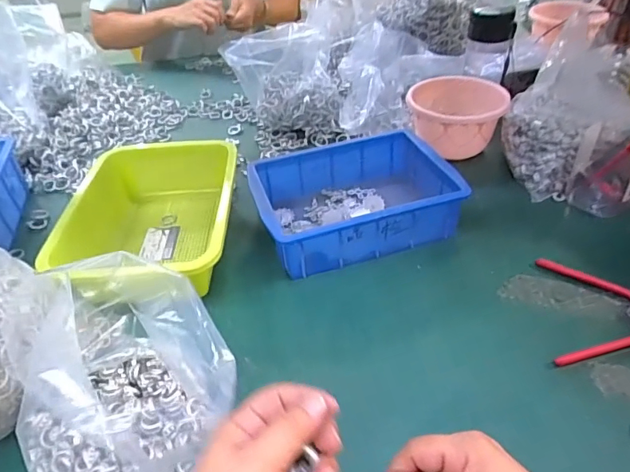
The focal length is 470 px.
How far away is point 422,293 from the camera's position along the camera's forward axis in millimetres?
526

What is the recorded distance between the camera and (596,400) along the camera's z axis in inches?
16.56

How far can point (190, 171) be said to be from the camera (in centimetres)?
68.2

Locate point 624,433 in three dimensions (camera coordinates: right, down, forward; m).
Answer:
(0.260, 0.166, 0.398)

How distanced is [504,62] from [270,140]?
1.290ft

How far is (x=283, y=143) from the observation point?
78.5 centimetres

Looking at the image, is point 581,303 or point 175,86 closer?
point 581,303

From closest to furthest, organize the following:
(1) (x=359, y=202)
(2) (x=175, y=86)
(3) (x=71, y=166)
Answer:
1. (1) (x=359, y=202)
2. (3) (x=71, y=166)
3. (2) (x=175, y=86)

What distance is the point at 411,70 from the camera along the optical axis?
877mm

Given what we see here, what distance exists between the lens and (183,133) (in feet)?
2.785

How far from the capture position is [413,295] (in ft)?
1.723

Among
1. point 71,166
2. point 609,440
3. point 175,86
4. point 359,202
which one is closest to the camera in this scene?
point 609,440

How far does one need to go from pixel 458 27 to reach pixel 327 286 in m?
0.626

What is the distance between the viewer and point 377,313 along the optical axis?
1.666 feet

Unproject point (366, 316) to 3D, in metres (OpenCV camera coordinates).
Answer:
(0.055, 0.087, 0.507)

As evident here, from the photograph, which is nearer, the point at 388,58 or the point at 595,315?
the point at 595,315

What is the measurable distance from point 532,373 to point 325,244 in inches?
9.66

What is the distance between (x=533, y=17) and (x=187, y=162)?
0.718 meters

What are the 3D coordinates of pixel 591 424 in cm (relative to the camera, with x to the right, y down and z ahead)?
(23.9, 16.3, 40.8)

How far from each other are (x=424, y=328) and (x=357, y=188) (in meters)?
0.251

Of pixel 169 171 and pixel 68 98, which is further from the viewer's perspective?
pixel 68 98

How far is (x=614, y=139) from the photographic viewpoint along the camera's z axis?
588 millimetres

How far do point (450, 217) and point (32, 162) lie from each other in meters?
0.651
